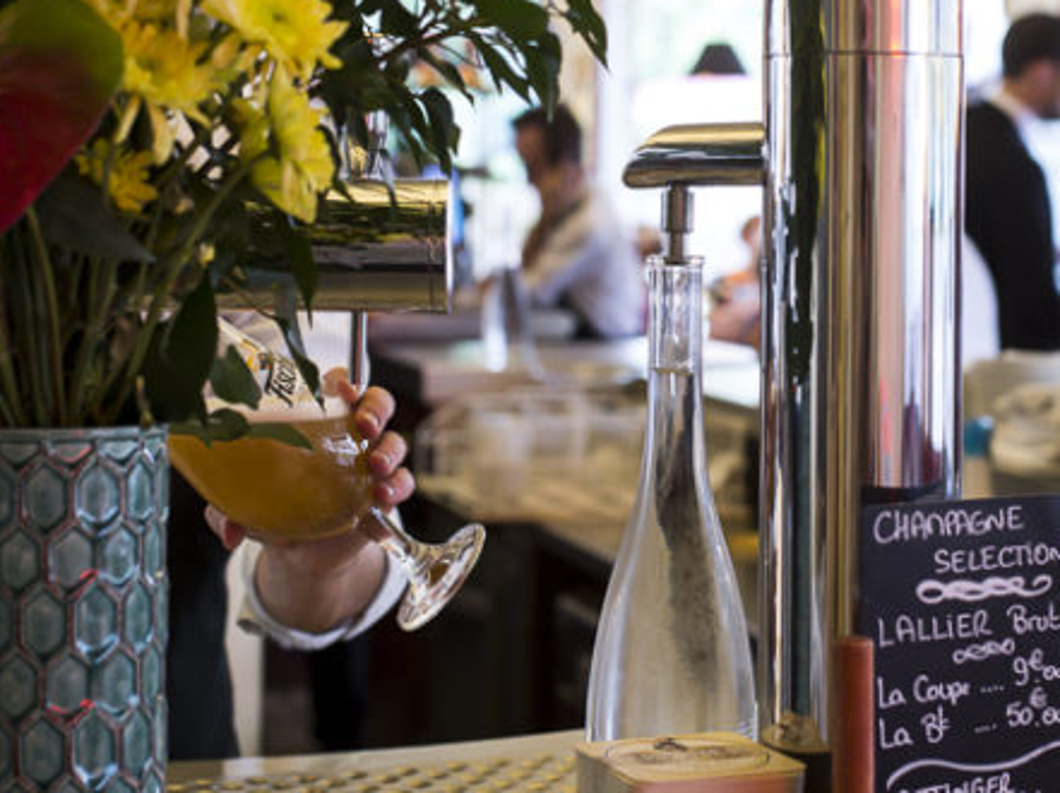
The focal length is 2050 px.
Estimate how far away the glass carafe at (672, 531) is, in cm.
86.4
